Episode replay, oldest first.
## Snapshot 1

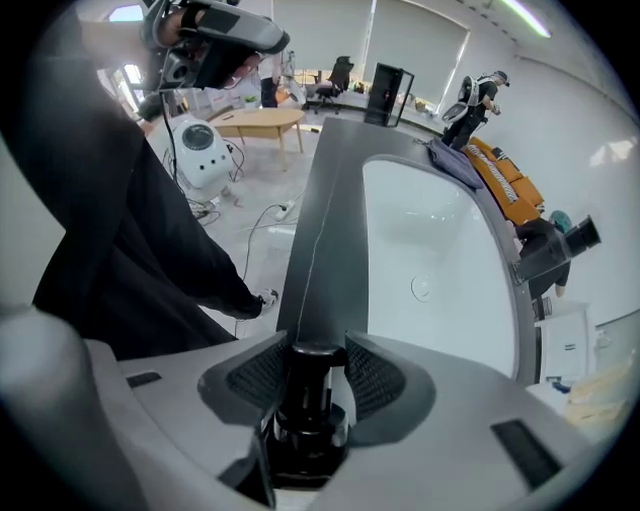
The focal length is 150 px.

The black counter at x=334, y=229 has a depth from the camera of 16.9 cm.
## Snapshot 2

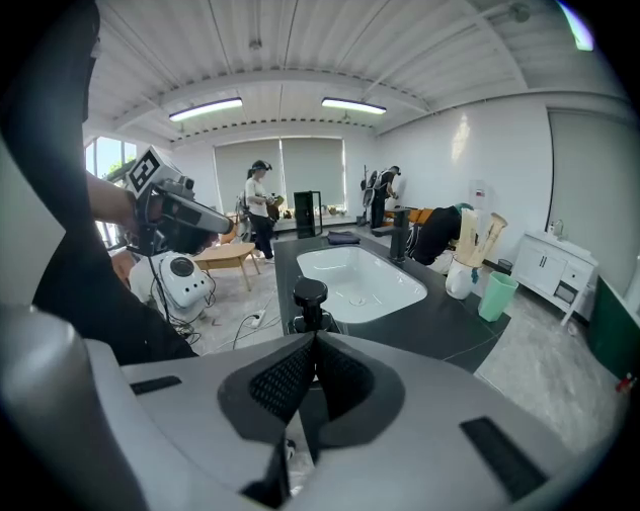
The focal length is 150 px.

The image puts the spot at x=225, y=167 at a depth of 308.9 cm.
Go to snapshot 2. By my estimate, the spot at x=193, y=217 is 16.7 cm from the camera.
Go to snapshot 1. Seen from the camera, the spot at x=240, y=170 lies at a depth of 124.3 cm.
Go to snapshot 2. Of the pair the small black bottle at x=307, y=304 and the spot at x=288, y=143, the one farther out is the spot at x=288, y=143.
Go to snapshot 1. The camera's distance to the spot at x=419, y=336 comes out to 25.3 cm.
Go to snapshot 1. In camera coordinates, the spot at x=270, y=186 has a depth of 119.3 cm.
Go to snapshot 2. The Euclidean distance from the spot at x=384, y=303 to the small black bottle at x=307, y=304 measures 41.3 cm.
